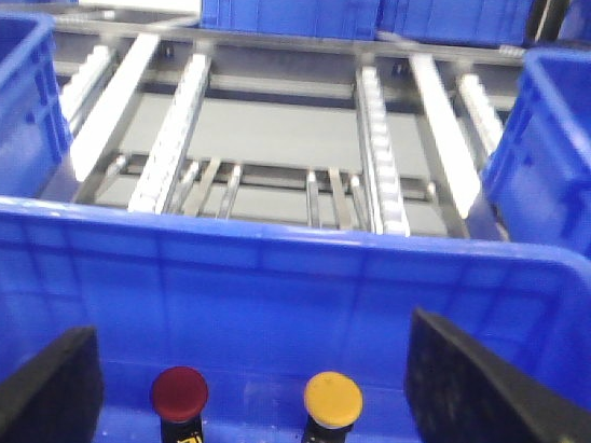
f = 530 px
If a scanner swept across the photo starting from its right edge, which would it reach first, the red button at <179, 388> or the yellow button at <333, 399>?
A) the red button B) the yellow button
=> B)
If a box is put right beside the yellow button at <333, 399> on its right-hand side in the picture, is it horizontally closer to the red button at <179, 388> than the yellow button at <333, 399> is?
A) no B) yes
=> A)
